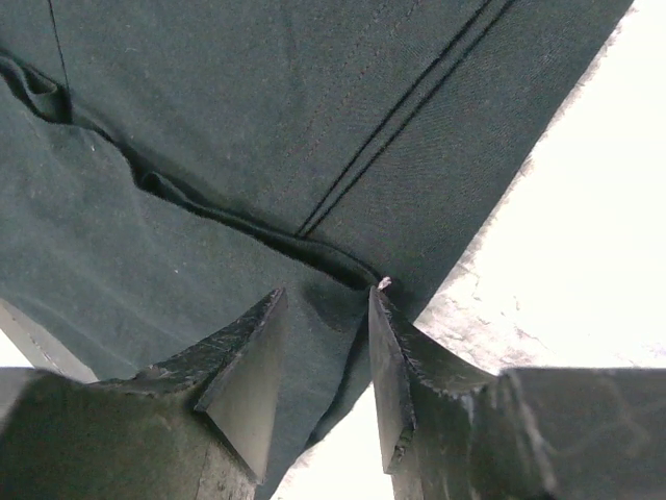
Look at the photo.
Question: Is it the spot at (604, 314) or the spot at (458, 413) that's farther from the camera?
Answer: The spot at (604, 314)

Question: How much distance separates the camera from the spot at (611, 135)?
Answer: 0.11 m

Question: Which one is closer up, the spot at (63, 322) or the spot at (146, 221)?
Answer: The spot at (146, 221)

Question: distance from camera to the spot at (221, 177)?
Answer: 0.18 m

Question: Say whether the spot at (207, 343) is located less than 0.2 m from the camera that shot this. (yes/no)
Answer: Yes

Question: distance from the spot at (207, 343) to the spot at (604, 314)?
Answer: 0.12 m

